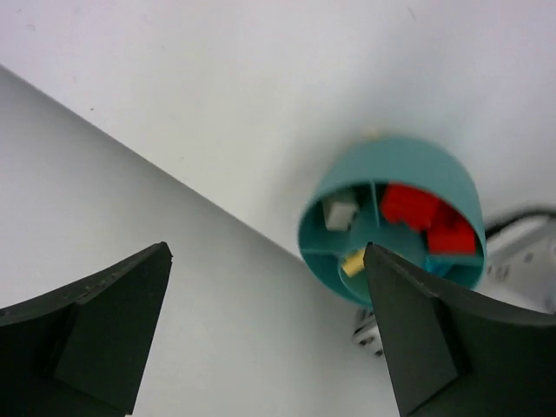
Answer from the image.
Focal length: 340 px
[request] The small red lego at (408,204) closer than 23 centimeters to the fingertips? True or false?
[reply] True
